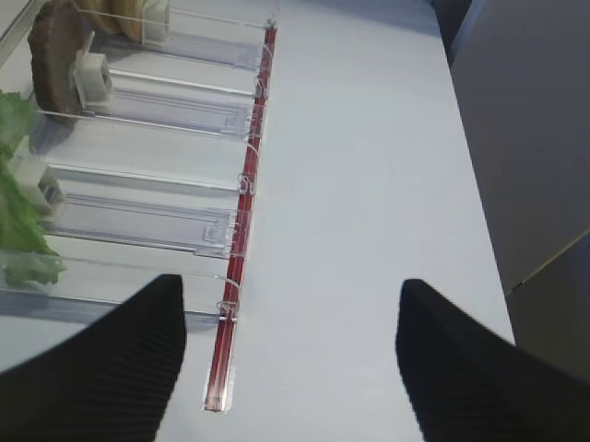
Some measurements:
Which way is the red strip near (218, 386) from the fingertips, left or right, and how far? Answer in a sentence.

Relative to the jaws, the side-to-side position of the red strip near (218, 386) is 47 millimetres left.

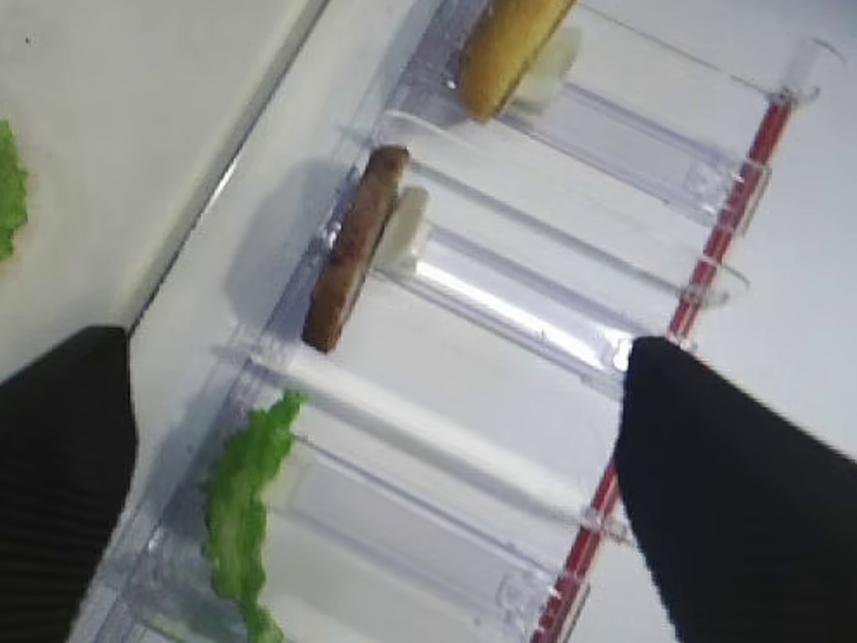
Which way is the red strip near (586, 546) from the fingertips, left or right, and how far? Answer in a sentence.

Relative to the jaws, the side-to-side position of the red strip near (586, 546) is 90 millimetres right.

